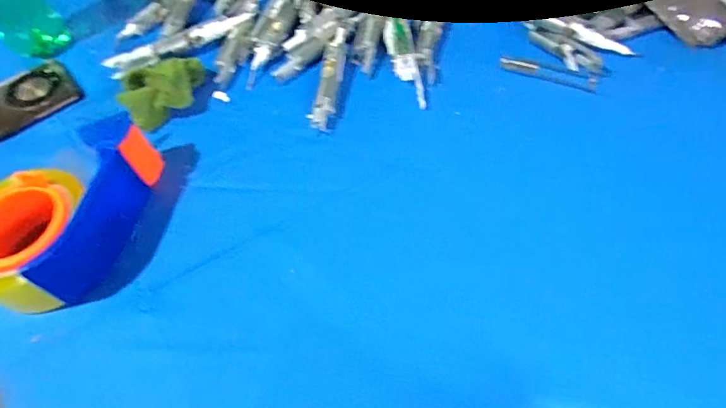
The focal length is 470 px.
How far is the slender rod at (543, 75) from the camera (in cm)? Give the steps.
Edges: (499, 60), (597, 85)
True size ≈ 10.0 cm
Size in the image = sqrt((597 - 499)^2 + (85 - 60)^2) = 101 px
Distance = focal length * true size / size in the image = 470 * 10.0 / 101 = 46.5 cm
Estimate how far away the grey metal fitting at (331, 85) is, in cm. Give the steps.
Edges: (344, 26), (318, 130)
True size ≈ 10.4 cm
Size in the image = sqrt((344 - 318)^2 + (130 - 26)^2) = 107 px
Distance = focal length * true size / size in the image = 470 * 10.4 / 107 = 45.7 cm
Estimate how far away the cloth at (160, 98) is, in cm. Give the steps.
Edges: (128, 111), (199, 60)
True size ≈ 8.4 cm
Size in the image = sqrt((199 - 128)^2 + (111 - 60)^2) = 87 px
Distance = focal length * true size / size in the image = 470 * 8.4 / 87 = 45.4 cm
